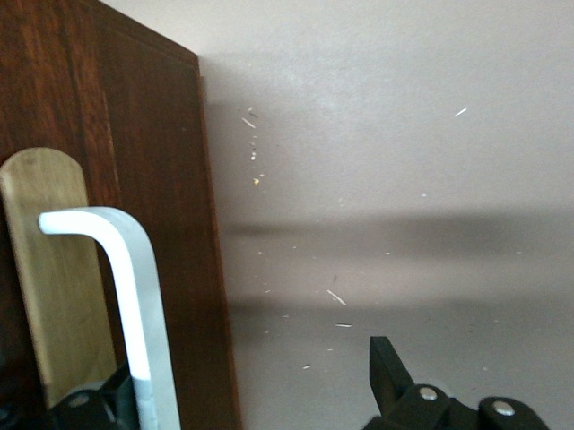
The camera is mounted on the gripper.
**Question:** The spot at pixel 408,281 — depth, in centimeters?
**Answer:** It's about 24.1 cm away.

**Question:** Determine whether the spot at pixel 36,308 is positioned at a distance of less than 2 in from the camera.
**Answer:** No

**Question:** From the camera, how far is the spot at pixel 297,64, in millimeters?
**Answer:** It's about 233 mm away.

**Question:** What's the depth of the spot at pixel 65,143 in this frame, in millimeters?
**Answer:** It's 138 mm away.

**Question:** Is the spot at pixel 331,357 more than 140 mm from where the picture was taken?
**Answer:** Yes

